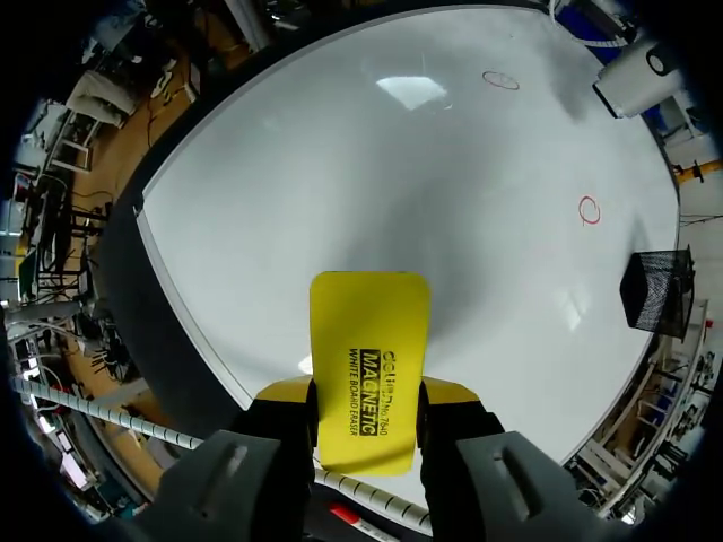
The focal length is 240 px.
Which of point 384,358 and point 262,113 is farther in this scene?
point 262,113

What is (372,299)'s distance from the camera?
8.9 centimetres

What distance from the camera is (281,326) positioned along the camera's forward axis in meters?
0.16

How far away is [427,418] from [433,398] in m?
0.01

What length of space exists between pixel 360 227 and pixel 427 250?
0.05 m

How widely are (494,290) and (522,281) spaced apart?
27 mm

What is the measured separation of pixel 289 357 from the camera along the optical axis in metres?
0.16

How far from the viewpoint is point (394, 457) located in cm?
8.8

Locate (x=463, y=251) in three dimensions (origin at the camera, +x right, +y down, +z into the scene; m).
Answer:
(0.067, -0.018, 0.156)

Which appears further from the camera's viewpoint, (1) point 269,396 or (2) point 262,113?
(2) point 262,113

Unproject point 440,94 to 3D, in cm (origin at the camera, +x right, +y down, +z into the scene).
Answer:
(6.2, -15.7, 15.4)

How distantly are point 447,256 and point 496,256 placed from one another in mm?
39

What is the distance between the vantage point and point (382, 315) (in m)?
0.09

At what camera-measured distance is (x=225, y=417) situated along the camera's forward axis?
0.16 meters

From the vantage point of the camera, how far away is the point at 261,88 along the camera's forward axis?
0.16 meters

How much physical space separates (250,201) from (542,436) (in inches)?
13.97

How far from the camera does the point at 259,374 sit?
160 mm

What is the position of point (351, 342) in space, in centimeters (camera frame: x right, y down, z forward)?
(-0.6, 2.6, 8.9)

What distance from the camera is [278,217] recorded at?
0.16m

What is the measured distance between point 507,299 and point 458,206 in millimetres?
78

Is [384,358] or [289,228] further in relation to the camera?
[289,228]
